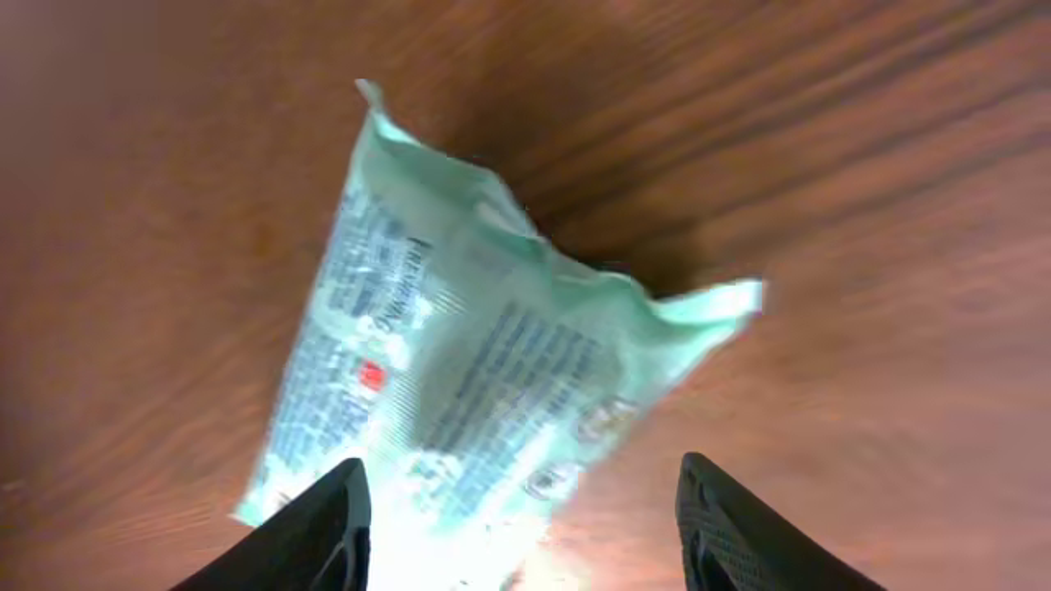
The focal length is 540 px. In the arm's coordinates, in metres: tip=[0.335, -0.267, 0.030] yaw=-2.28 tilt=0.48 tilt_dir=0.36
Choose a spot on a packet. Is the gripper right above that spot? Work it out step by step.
Packet: pixel (486, 355)
Where the gripper would land: (536, 467)
Offset right in the picture ~ -0.008 m
Offset up in the picture ~ 0.023 m
Picture right, in the arm's axes = (cos(yaw), sin(yaw)) = (cos(-2.28), sin(-2.28)) = (-0.651, -0.759)
Picture up, in the arm's axes = (-sin(yaw), cos(yaw)) = (0.759, -0.651)
Move = offset right * picture right + offset up * picture up = -0.008 * (-0.651, -0.759) + 0.023 * (0.759, -0.651) = (0.023, -0.009) m
Target = tip + move = (0.335, -0.267) + (0.023, -0.009) = (0.358, -0.276) m
Length of the move = sqrt(0.023**2 + (-0.009)**2) = 0.025 m
Lined up (within 0.02 m)? 0.025 >= 0.02, so no
